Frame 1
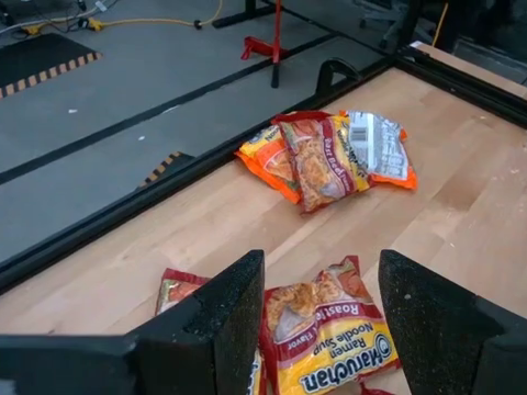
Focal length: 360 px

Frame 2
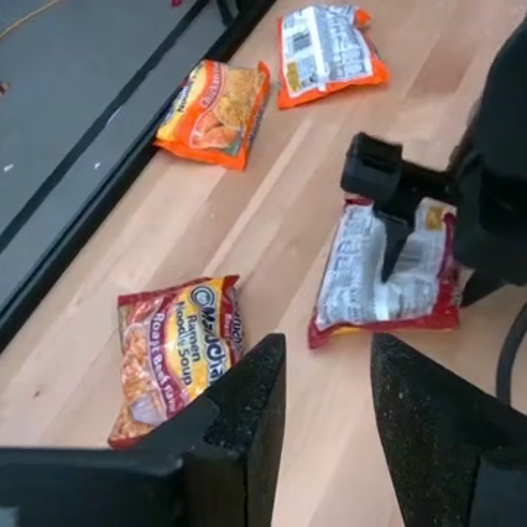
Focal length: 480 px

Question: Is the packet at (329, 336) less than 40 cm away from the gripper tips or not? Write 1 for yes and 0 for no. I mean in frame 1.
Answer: 1

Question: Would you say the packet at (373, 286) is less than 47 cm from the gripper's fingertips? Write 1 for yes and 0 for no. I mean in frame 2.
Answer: 1

